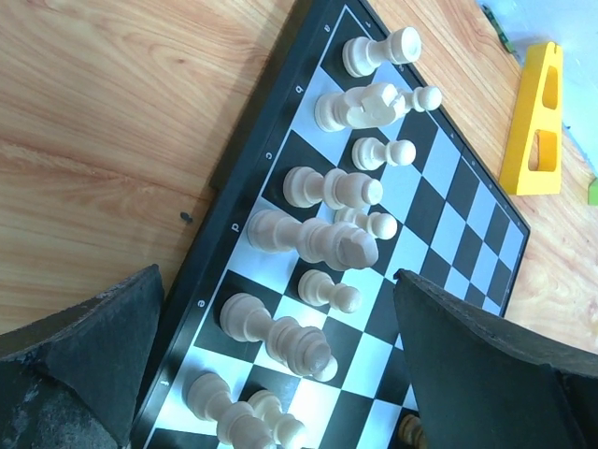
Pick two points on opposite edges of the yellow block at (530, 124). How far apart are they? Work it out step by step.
Actual size: about 12.2 cm
Endpoints: (529, 194), (533, 45)
Apparent size = sqrt((533 - 529)^2 + (194 - 45)^2) = 149 px
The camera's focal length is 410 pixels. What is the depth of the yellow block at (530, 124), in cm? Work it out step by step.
Depth = focal length * actual size / apparent size = 410 * 12.2 / 149 = 33.6 cm
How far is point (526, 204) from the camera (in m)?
0.372
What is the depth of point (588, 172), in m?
0.477
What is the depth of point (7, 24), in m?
0.119
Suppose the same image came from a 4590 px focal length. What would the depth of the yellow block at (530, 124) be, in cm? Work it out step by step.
Depth = focal length * actual size / apparent size = 4590 * 12.2 / 149 = 375.8 cm
